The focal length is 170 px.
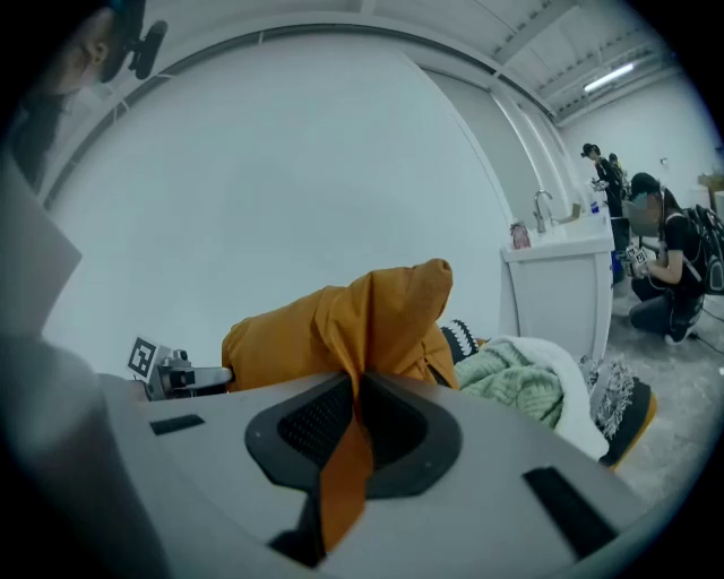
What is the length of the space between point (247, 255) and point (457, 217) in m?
0.811

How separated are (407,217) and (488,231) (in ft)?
1.485

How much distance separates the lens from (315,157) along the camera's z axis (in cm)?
51.0

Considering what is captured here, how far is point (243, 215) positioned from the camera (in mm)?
461

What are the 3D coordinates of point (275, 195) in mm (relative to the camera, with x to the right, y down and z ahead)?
(-285, -302, 483)

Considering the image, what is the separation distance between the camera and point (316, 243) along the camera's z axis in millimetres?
518

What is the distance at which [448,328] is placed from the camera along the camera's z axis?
0.588 metres

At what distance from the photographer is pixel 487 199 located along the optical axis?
0.700 metres

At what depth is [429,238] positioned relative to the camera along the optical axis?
613 millimetres

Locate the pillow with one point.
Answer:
(327, 328)

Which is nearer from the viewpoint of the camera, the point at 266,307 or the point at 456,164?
the point at 266,307

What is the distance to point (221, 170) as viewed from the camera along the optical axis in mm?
430

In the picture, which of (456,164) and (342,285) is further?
(456,164)

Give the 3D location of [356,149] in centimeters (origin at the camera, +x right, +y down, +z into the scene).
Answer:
(-2.2, -52.2, 54.4)

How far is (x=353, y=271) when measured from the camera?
0.547m

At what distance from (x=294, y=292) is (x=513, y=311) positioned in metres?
1.055

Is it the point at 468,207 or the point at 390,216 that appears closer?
the point at 390,216

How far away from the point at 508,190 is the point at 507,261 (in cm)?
53.6
